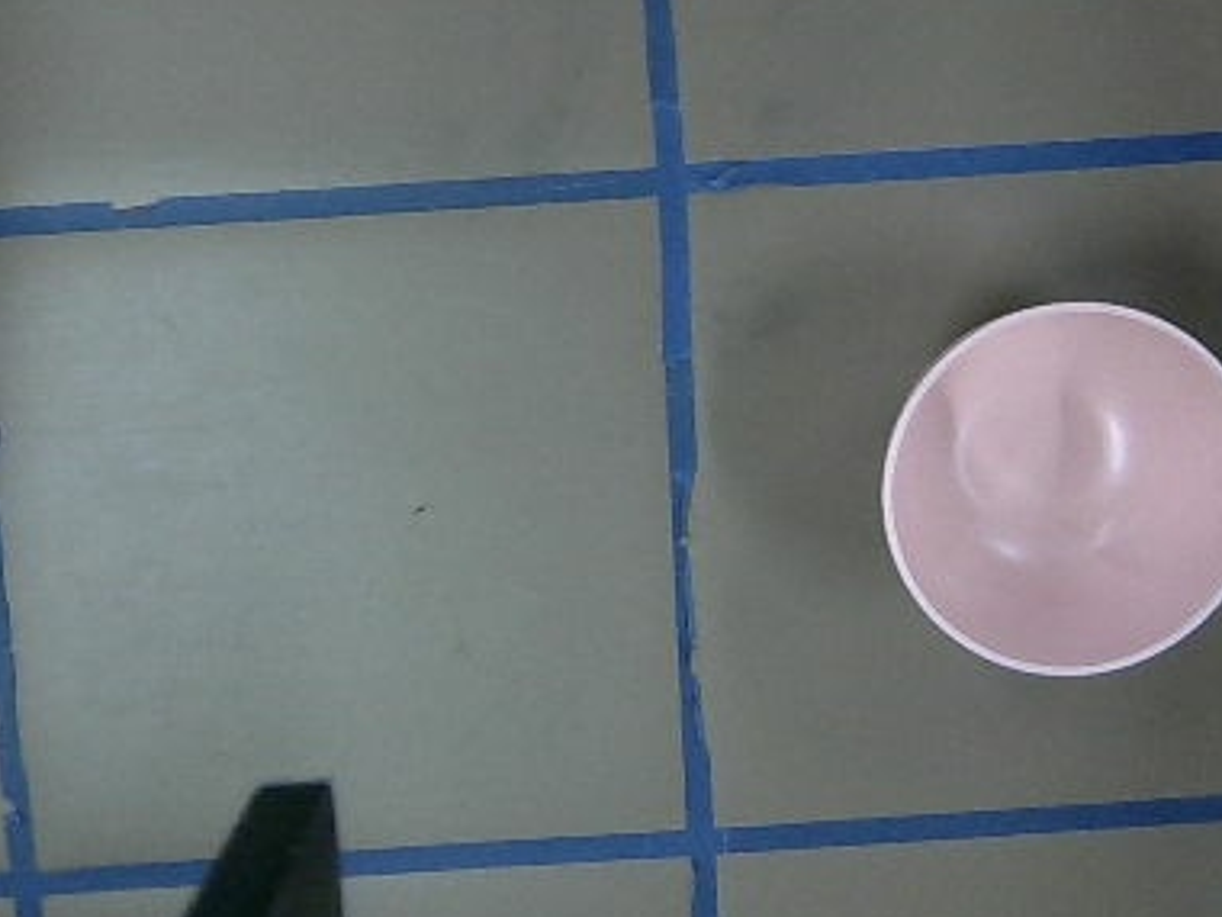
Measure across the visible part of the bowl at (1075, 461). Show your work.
Actual size ≈ 12.1 cm
Opposite edges: (1072, 304), (1072, 674)
Size in pixels = 674 - 304 = 370 px
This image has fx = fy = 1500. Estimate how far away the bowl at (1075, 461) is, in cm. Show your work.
Depth = focal length * actual size / size in pixels = 1500 * 12.1 / 370 = 49.1 cm
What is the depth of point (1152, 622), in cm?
49.5
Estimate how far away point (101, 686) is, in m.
0.534
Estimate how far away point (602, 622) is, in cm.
53.4
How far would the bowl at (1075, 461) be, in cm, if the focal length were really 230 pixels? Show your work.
Depth = focal length * actual size / size in pixels = 230 * 12.1 / 370 = 7.5 cm
